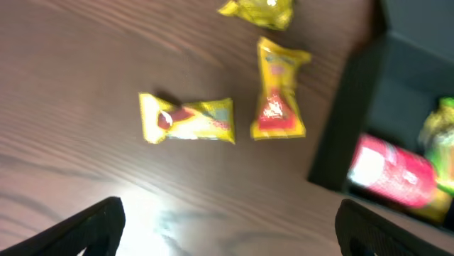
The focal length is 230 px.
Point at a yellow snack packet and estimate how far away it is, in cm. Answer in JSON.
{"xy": [199, 120], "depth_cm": 27.0}
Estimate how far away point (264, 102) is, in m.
0.289
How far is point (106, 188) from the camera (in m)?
0.279
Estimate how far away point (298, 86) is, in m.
0.316
